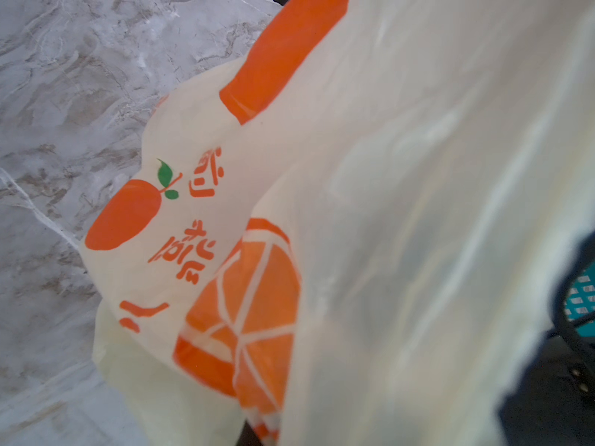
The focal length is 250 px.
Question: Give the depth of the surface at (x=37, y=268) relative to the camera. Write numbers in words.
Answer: nineteen centimetres

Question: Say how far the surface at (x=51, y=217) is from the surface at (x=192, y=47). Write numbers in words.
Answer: twenty-six centimetres

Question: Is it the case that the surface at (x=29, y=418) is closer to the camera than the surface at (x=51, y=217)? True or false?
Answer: true

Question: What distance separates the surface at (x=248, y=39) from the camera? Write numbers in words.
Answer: thirty-eight centimetres

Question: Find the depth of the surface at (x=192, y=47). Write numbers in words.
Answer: thirty-four centimetres

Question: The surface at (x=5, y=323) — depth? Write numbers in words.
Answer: seventeen centimetres

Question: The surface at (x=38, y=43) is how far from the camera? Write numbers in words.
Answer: twenty-six centimetres

